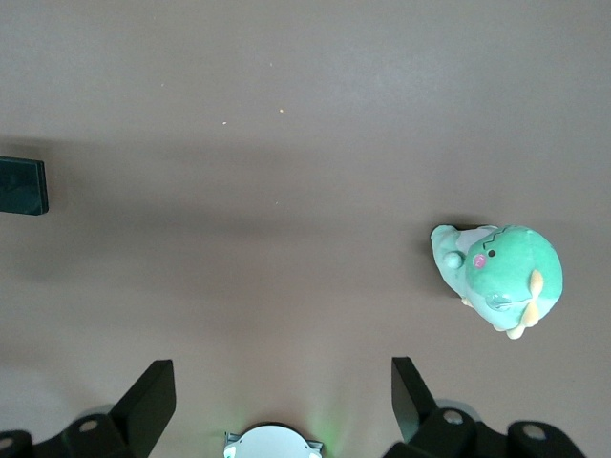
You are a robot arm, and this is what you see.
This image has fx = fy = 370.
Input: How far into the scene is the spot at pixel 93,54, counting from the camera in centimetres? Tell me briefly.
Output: 49.8 cm from the camera.
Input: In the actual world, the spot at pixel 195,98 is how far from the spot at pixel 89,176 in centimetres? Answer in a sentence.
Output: They're about 20.5 cm apart.
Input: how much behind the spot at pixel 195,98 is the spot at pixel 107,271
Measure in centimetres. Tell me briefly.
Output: 9.1 cm, approximately.
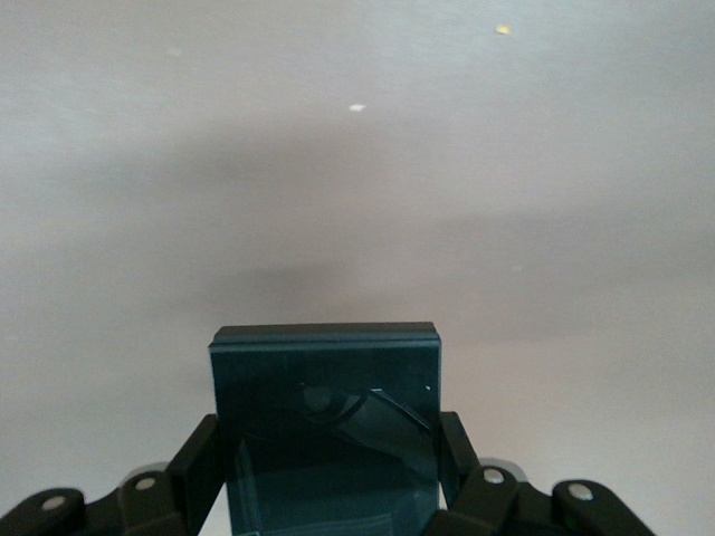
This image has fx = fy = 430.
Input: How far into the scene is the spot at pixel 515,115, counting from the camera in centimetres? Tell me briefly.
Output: 22.7 cm from the camera.
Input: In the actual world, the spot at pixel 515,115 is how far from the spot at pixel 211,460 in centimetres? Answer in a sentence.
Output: They're about 21.2 cm apart.
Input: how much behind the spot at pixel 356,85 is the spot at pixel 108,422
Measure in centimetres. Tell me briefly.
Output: 8.7 cm, approximately.
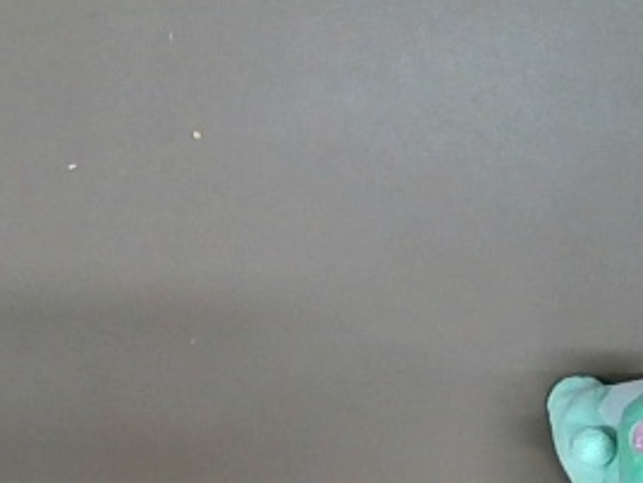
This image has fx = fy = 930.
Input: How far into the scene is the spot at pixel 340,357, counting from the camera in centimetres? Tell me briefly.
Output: 61.2 cm from the camera.
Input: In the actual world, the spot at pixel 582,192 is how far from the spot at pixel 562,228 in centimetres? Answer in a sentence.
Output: They're about 2.5 cm apart.
